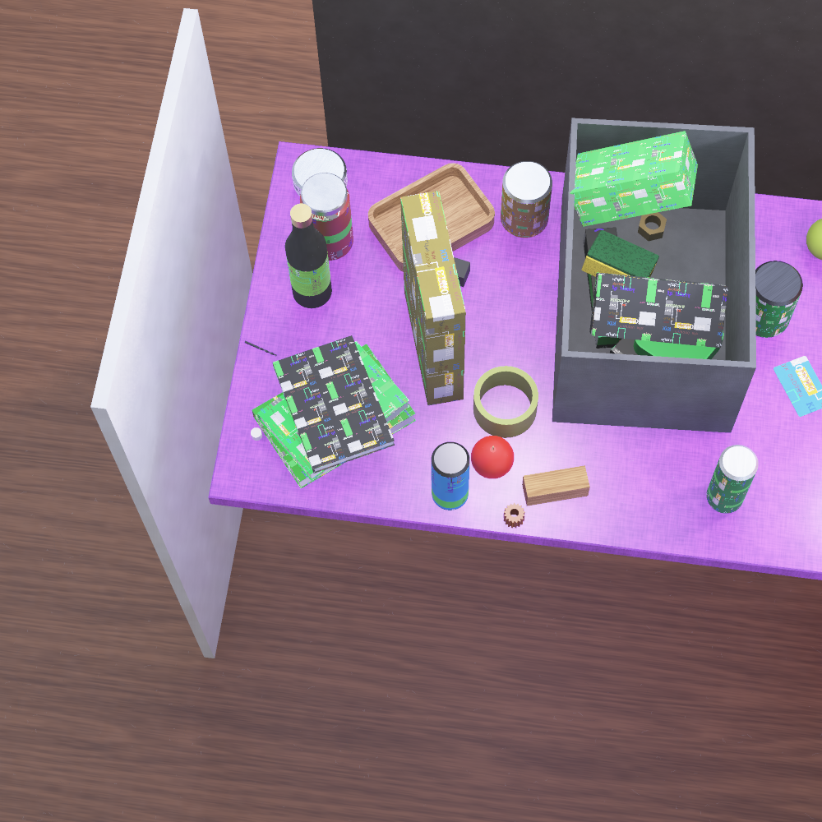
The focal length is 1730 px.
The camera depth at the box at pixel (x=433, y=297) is 229 cm.
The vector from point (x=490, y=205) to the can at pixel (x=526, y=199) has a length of 10 cm.
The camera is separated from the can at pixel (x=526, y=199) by 255 cm.
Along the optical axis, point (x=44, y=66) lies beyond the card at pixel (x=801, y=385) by 128 cm.
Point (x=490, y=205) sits 264 cm from the camera.
